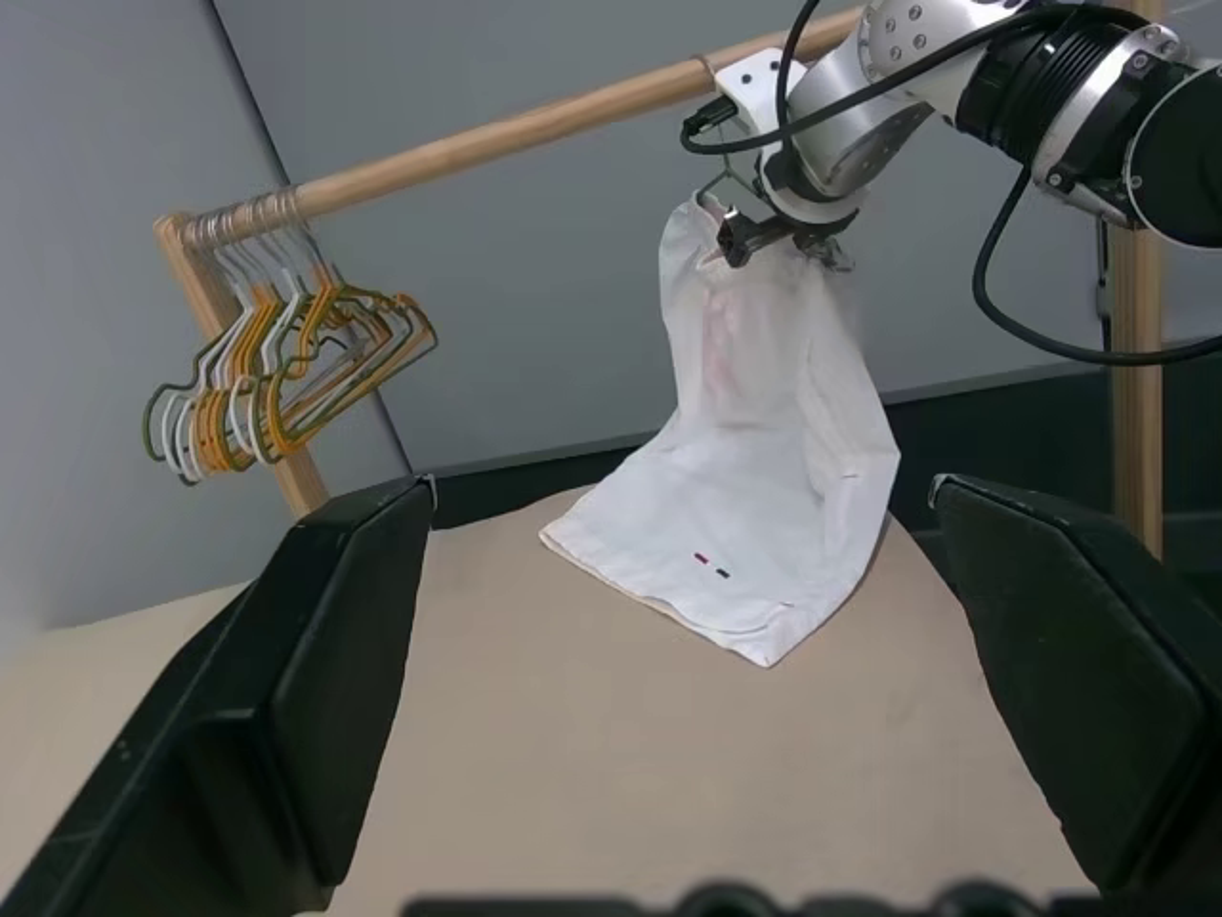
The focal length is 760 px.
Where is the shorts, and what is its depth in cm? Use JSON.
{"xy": [762, 478], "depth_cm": 57.1}
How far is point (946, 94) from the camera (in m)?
0.332
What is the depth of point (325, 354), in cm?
64.8
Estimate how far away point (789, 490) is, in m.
0.546
